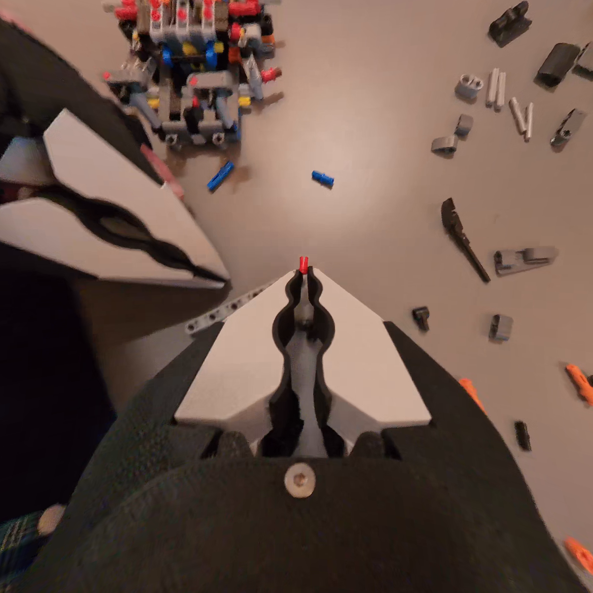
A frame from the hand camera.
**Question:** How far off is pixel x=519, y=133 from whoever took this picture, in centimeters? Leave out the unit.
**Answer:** 17

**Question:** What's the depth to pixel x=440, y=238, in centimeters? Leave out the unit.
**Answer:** 17

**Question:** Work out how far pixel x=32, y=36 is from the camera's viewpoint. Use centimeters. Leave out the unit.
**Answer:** 10

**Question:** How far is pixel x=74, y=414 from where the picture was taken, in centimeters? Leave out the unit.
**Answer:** 17

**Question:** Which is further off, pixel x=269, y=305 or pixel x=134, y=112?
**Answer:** pixel x=134, y=112

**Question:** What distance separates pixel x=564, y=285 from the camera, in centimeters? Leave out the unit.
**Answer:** 16

